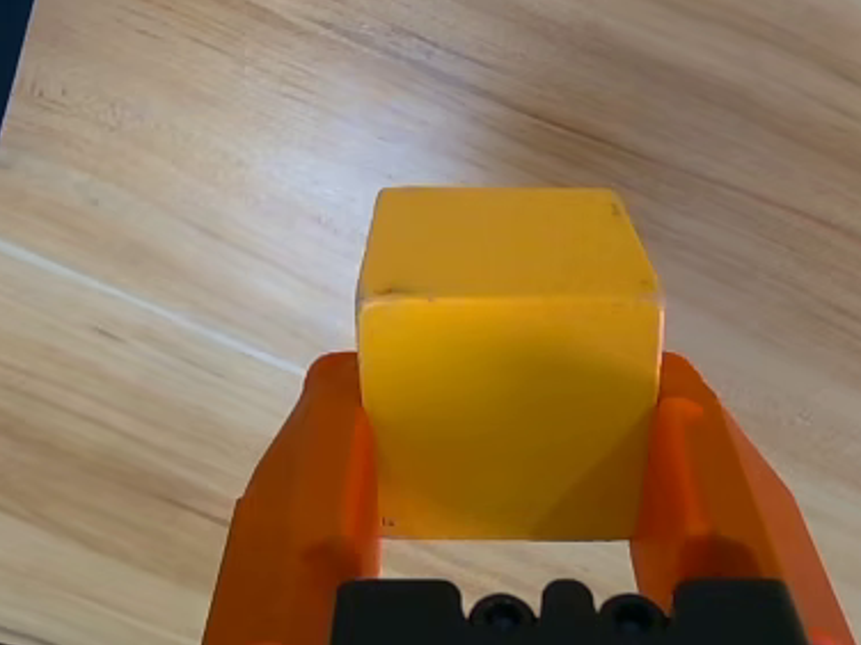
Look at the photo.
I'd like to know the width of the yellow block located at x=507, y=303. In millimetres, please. 40 mm.
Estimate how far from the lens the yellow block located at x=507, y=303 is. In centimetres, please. 11.8 cm.
